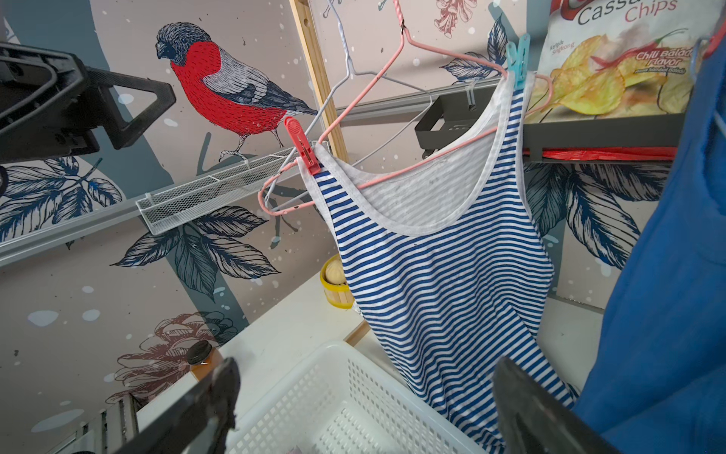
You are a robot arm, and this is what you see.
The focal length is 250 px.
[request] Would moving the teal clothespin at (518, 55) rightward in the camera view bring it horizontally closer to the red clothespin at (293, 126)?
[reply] no
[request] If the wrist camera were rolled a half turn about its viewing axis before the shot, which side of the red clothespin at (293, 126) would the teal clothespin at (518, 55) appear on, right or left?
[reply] left
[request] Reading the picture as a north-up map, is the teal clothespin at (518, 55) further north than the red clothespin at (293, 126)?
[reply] yes
